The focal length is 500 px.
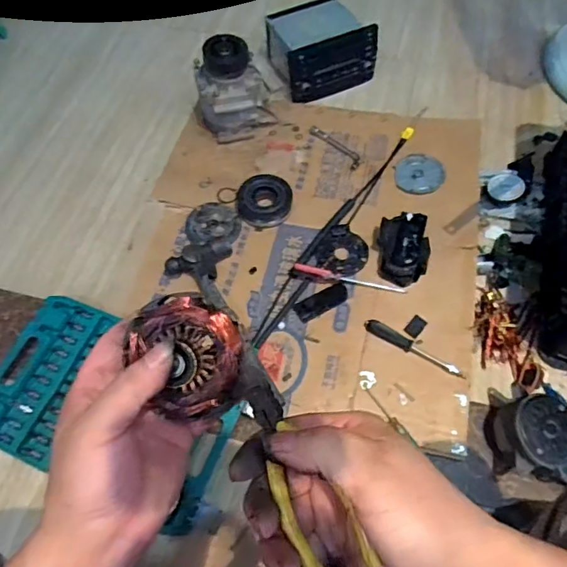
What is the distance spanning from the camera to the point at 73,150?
112.1 cm

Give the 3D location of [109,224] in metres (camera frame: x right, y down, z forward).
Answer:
(-0.348, -0.118, 0.993)

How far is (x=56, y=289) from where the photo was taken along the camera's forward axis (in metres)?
0.92

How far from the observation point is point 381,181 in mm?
1009

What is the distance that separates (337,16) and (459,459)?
999mm

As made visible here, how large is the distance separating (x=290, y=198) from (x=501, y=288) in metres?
0.42

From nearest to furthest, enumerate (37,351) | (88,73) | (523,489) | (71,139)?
(523,489), (37,351), (71,139), (88,73)

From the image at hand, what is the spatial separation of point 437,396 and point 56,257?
0.75m

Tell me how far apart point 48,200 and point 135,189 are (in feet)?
0.61

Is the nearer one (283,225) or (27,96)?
(283,225)

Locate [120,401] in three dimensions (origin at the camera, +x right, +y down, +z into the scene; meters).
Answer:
(-0.086, 0.062, 0.263)

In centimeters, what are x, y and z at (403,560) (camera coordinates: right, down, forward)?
(5.3, 12.2, 22.0)

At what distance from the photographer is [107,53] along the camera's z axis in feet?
4.22

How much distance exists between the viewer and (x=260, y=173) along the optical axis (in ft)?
3.42

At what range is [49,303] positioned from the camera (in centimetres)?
88.5

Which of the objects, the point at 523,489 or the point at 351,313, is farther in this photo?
the point at 351,313

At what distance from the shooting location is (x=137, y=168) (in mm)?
1095

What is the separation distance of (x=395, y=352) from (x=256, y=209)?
38.4 centimetres

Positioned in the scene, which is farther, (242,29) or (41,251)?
(242,29)

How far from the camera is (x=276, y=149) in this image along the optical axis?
1097 millimetres

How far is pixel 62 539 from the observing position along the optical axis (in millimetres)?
254

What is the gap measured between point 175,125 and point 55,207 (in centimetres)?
32.2

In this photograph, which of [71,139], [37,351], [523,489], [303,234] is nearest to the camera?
[523,489]
